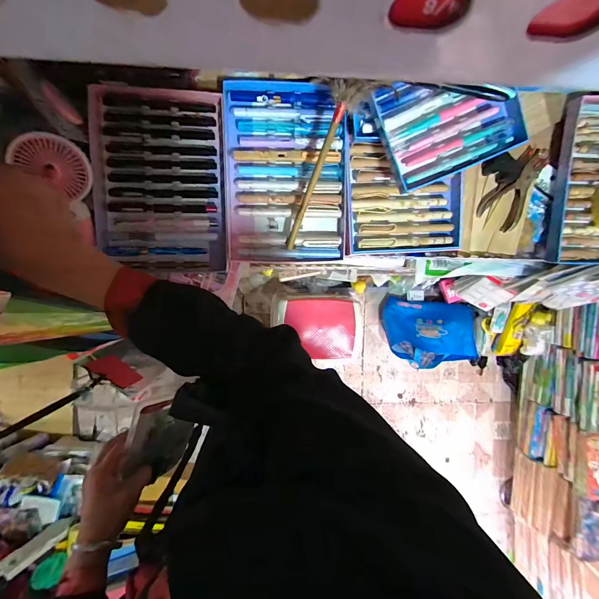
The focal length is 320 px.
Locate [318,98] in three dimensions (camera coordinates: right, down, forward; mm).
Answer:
(25, -268, 421)

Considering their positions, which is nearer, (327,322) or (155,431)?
(155,431)

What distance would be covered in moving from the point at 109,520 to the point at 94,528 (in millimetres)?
16

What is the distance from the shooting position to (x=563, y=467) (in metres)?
1.139

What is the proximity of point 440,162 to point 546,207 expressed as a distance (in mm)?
231

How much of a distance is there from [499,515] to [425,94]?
173.7cm

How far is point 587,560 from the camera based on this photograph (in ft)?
3.537

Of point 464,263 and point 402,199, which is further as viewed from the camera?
point 464,263

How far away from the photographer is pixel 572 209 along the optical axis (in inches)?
18.80

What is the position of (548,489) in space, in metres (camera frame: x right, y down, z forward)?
(0.926, 0.704, 1.172)

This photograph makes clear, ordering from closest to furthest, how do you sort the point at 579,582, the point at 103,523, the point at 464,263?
the point at 103,523 < the point at 464,263 < the point at 579,582

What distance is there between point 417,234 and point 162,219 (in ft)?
1.187

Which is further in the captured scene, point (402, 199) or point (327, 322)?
point (327, 322)

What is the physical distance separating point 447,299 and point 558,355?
0.425 metres

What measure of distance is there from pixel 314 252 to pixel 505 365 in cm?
127.6

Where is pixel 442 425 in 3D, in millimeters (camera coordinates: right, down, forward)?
(626, 552, 1385)

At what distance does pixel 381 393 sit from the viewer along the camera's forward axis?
52.93 inches

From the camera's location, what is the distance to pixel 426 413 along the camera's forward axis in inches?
54.35

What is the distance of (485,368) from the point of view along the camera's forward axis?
4.554 ft

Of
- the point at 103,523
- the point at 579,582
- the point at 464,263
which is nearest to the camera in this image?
the point at 103,523

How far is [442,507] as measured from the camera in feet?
0.690

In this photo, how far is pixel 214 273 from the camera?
0.615 metres

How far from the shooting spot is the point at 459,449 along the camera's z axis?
54.95 inches
